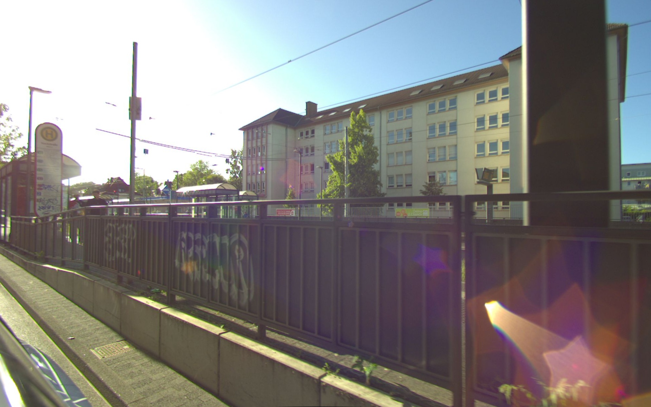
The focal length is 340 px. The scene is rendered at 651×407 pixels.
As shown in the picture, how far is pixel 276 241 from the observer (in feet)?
52.8

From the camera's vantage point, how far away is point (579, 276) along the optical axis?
297 inches

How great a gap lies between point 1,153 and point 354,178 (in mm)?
33437

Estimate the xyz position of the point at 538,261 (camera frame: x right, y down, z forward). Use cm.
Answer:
(587, 154, 911)

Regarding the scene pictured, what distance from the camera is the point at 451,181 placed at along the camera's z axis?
4471cm

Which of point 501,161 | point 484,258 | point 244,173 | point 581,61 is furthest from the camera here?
point 244,173

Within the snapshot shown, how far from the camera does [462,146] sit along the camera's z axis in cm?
4355

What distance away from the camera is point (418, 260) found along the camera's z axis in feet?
32.1

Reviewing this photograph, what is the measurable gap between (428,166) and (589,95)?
4752 cm

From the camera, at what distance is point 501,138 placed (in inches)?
1604

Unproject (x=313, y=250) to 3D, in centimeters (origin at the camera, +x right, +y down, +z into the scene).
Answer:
(-27, 176, 1279)

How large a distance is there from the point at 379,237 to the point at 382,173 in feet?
107

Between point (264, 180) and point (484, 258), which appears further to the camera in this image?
point (264, 180)

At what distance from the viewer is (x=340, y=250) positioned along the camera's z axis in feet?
38.5

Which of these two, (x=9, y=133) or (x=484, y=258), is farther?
(x=9, y=133)

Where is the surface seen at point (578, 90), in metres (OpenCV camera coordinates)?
(1.06, -0.44, 1.38)

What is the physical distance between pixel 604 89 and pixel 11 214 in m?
14.1

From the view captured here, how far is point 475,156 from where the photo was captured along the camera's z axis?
42637 millimetres

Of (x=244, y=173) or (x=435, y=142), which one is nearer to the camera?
(x=435, y=142)

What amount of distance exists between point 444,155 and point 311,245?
1473 inches

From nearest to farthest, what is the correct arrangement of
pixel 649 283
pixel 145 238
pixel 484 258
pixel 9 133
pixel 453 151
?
pixel 649 283
pixel 484 258
pixel 145 238
pixel 9 133
pixel 453 151

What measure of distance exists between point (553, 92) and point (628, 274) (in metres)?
9.23

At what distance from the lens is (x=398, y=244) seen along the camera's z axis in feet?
39.0
